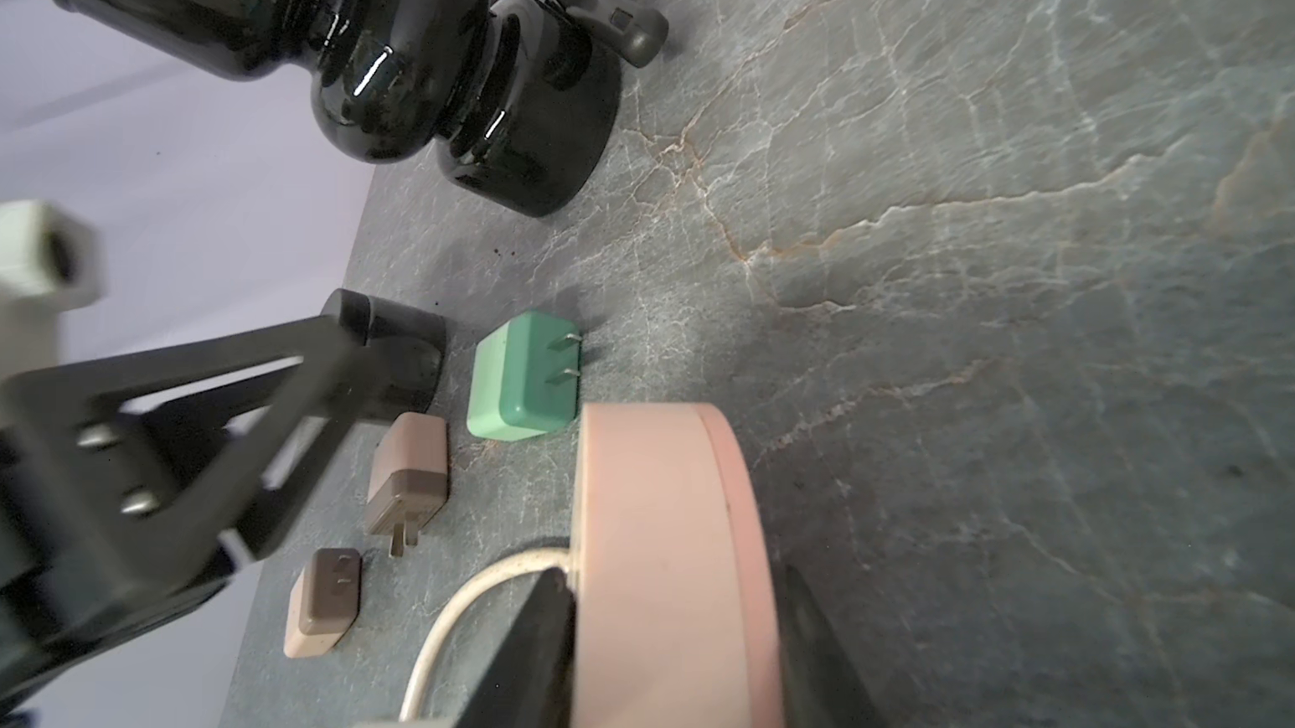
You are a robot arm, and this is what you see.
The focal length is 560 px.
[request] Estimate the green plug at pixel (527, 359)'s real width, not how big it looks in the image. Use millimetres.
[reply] roughly 45mm
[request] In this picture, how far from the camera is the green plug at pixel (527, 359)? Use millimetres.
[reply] The camera is 215mm from the green plug at pixel (527, 359).
